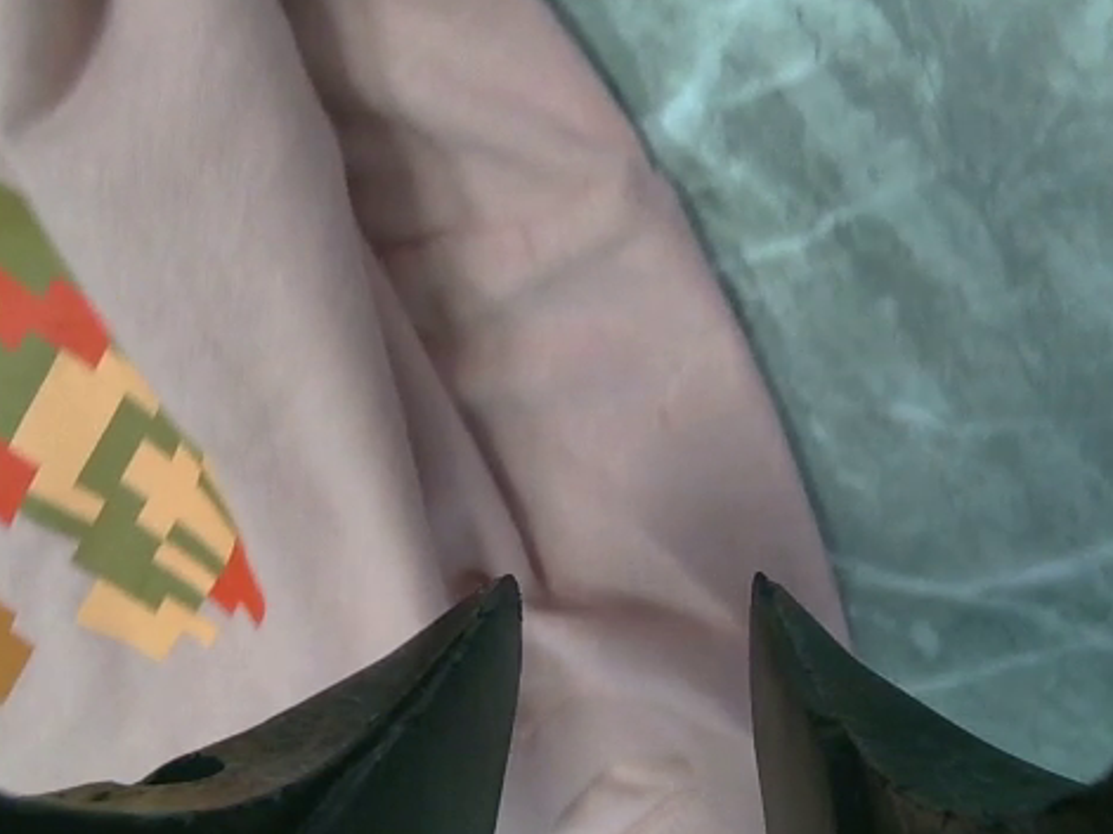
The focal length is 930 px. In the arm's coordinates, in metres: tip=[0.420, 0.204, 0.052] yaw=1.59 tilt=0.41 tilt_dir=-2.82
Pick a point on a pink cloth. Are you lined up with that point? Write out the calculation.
Pink cloth: pixel (348, 251)
Going straight down, the gripper lands at: (661, 494)
Offset right in the picture ≈ -0.044 m
Offset up in the picture ≈ 0.051 m
Picture right, in the arm's axes = (cos(yaw), sin(yaw)) = (cos(1.59), sin(1.59)) = (-0.019, 1.000)
Picture up, in the arm's axes = (-sin(yaw), cos(yaw)) = (-1.000, -0.019)
Move = offset right × picture right + offset up × picture up = -0.044 × (-0.019, 1.000) + 0.051 × (-1.000, -0.019) = (-0.050, -0.045) m
Goal = tip + move = (0.420, 0.204) + (-0.050, -0.045) = (0.370, 0.159) m
Length of the move = √((-0.050)² + (-0.045)²) = 0.067 m
Lined up (within 0.02 m)? 0.067 ≥ 0.02, so no
